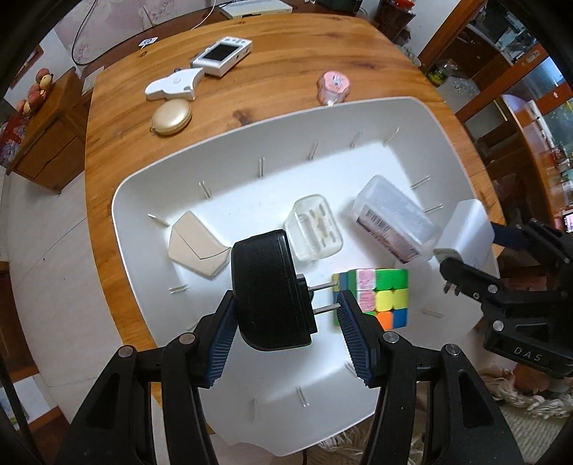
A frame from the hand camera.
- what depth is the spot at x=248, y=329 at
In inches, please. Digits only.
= 3.7
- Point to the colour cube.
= x=376, y=293
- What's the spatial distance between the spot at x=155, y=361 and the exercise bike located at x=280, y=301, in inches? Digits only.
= Exercise bike not found.
